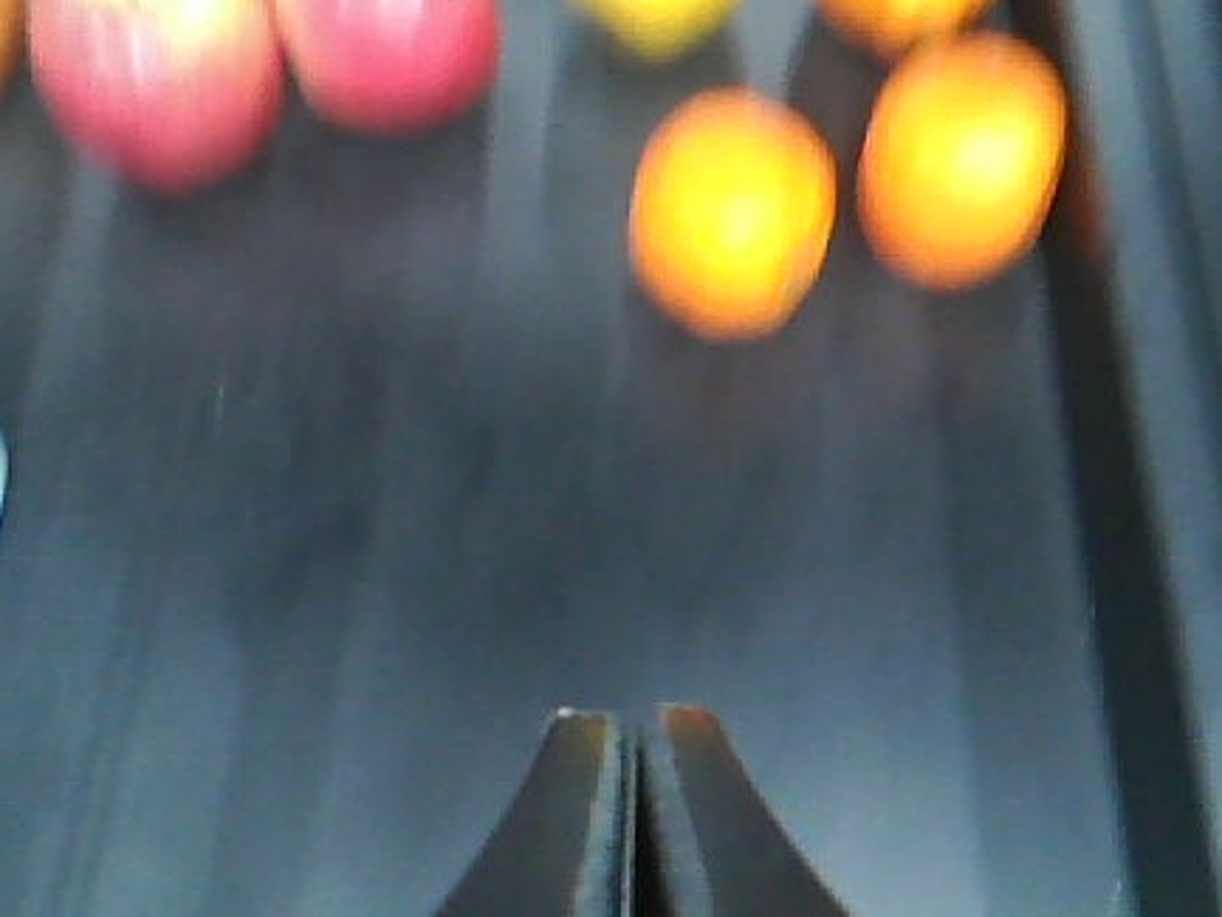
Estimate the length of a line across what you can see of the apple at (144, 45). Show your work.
Real size ~ 9.0 cm
Opposite edges: (35, 73), (268, 15)
Apparent size = sqrt((268 - 35)**2 + (73 - 15)**2) = 240 px
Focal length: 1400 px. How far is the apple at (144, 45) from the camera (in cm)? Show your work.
Distance = focal length * real size / apparent size = 1400 * 9.0 / 240 = 52.5 cm
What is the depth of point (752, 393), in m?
0.530
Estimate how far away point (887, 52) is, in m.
0.614
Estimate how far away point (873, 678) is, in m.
0.473
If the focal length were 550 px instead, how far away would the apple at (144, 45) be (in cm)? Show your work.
Distance = focal length * real size / apparent size = 550 * 9.0 / 240 = 20.6 cm
